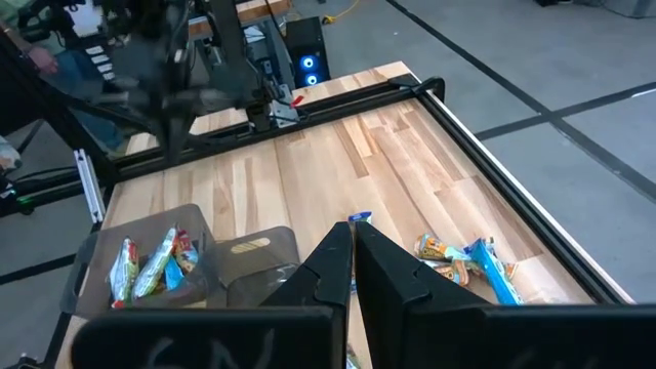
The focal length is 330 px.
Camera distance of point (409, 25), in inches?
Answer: Close to 123.1 in.
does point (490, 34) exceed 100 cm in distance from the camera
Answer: Yes.
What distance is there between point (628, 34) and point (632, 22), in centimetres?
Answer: It comes to 20.8 cm.
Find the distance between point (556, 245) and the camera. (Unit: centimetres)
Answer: About 45.4 cm.
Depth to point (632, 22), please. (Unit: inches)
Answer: It's roughly 97.5 in from the lens.
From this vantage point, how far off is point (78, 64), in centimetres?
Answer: 155.8 cm.
